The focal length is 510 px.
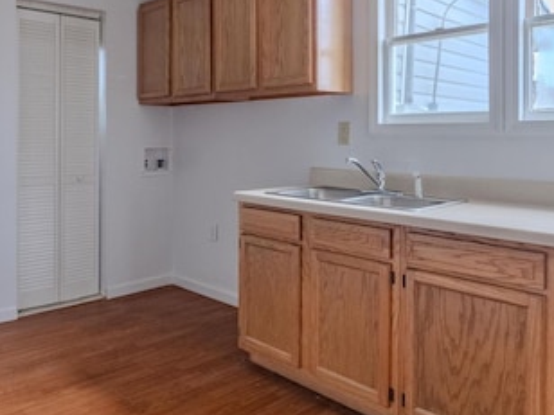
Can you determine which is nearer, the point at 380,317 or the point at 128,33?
the point at 380,317

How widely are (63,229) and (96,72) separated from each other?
120cm

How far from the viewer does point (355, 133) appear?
2.98 metres

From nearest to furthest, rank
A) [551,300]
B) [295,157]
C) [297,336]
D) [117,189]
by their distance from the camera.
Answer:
[551,300], [297,336], [295,157], [117,189]

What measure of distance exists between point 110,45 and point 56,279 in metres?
1.79

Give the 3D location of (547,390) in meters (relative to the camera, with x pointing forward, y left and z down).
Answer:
(1.77, -0.85, 0.57)

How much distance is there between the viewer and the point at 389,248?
7.00 ft

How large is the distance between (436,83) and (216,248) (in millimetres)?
2037

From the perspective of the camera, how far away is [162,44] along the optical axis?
3623 mm

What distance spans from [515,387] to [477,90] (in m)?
1.38

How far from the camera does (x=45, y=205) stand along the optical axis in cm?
362

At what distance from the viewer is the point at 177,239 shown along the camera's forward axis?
4.28 metres

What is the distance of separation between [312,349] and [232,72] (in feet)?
5.48

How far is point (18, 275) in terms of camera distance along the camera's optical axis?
3539mm

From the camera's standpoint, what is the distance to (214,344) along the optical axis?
3.12m

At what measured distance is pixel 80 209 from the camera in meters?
3.82

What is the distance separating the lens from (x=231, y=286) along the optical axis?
151 inches

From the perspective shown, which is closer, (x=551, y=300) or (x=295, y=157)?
(x=551, y=300)

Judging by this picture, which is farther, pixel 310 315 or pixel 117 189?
pixel 117 189

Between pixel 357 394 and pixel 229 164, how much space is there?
197cm

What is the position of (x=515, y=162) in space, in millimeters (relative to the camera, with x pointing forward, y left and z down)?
(2377, -1064, -214)

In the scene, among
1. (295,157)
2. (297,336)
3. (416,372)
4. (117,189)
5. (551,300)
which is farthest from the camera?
(117,189)

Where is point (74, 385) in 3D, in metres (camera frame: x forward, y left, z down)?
(2.57, 0.99, 0.85)
